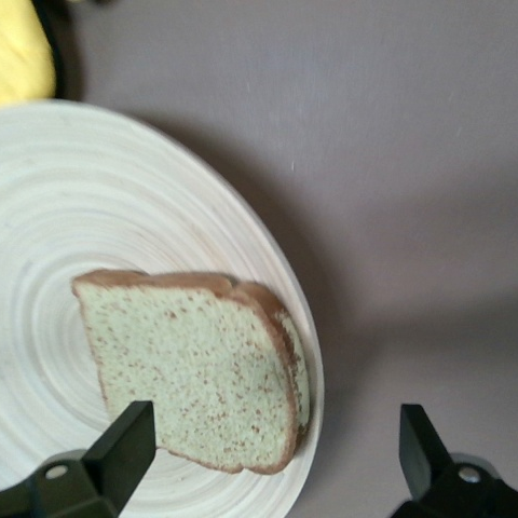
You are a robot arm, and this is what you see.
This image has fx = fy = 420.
The gripper's remaining advance to be level with the plate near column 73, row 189 is 3.4 inches.
The gripper's remaining advance to be level with the bread is 2.1 inches.
With respect to the fingers, the bread is located on the left.
To be in line with the plate, the fingertips should slide 4.8 inches left.
In my own camera frame, to point at the plate I have to go up.
